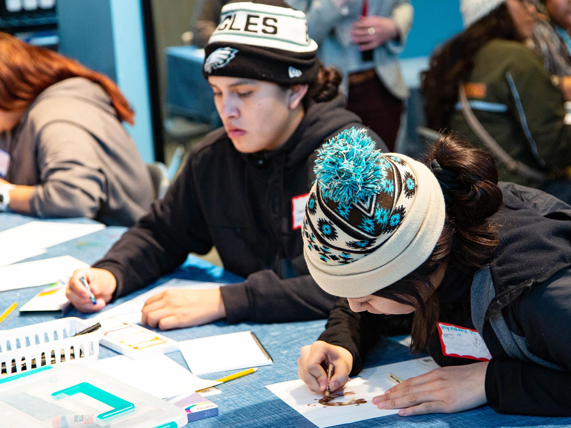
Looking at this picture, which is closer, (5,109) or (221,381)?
(221,381)

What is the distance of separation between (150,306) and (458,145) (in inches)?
30.2

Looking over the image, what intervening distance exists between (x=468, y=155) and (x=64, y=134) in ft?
5.59

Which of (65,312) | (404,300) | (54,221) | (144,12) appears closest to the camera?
(404,300)

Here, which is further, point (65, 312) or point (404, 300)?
point (65, 312)

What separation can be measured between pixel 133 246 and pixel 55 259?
265mm

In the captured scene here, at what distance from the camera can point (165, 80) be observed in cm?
440

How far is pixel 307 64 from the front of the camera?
1624 millimetres

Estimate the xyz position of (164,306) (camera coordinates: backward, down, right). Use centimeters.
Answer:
(-145, 21, -27)

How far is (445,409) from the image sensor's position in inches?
41.4

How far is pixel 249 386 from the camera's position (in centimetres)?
118

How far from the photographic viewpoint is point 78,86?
254 cm

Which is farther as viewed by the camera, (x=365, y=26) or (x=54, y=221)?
(x=365, y=26)

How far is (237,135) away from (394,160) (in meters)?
0.67

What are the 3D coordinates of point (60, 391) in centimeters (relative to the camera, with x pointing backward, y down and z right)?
(-103, 28, -35)

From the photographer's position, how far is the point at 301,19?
1614 millimetres

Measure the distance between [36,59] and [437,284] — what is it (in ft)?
6.65

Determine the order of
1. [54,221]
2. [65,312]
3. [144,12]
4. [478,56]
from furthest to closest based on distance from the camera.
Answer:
[144,12]
[478,56]
[54,221]
[65,312]

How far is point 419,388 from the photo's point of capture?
43.0 inches

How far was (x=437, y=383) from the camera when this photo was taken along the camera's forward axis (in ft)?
3.56

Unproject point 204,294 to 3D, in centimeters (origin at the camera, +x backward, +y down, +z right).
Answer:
(-149, 18, -18)

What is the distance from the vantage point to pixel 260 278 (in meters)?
1.50

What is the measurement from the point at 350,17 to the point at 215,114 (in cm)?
96
